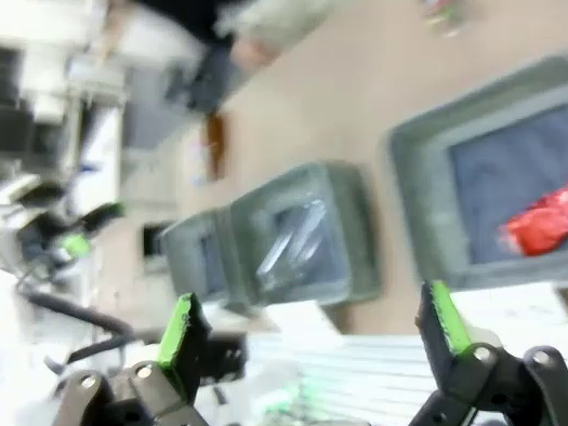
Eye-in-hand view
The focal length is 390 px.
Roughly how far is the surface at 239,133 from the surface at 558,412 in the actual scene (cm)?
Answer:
92.8
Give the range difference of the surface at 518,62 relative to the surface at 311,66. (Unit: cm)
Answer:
-32.4
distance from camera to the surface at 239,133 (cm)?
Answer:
94.5
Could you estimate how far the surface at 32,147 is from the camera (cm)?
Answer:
466.8
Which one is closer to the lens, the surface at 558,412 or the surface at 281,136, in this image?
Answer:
surface at 558,412
